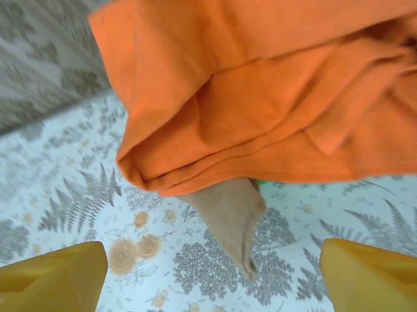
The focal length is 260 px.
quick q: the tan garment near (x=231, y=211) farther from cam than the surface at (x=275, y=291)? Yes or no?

No.

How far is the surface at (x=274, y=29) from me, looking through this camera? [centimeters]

18.8 cm.

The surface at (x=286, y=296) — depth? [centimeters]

27.7 cm.

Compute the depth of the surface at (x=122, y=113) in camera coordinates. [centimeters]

42.2 cm.

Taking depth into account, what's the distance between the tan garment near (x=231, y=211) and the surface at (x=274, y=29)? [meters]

0.145 m.

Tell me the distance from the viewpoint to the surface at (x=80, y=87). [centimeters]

45.7 cm.

